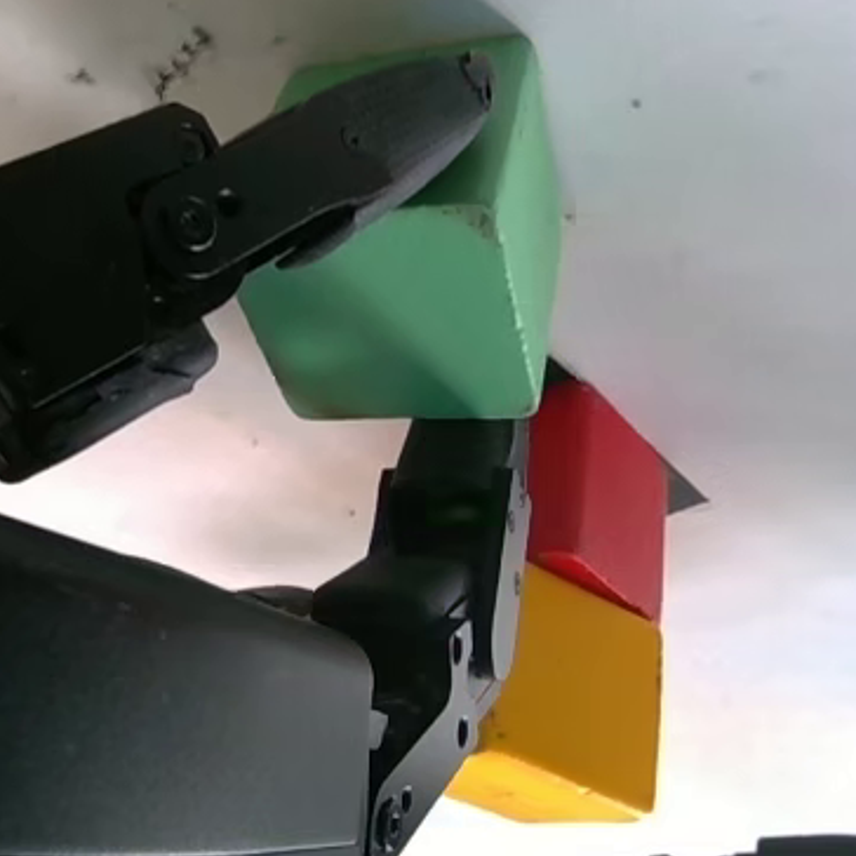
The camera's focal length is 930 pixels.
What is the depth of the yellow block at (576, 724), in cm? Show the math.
True size ≈ 5.3 cm
Endpoints: (542, 820), (619, 608)
Apparent size = sqrt((619 - 542)^2 + (820 - 608)^2) = 226 px
Depth = focal length * true size / apparent size = 930 * 5.3 / 226 = 21.8 cm
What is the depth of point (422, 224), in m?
0.13
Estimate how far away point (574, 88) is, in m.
0.17
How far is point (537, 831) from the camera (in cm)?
63.5
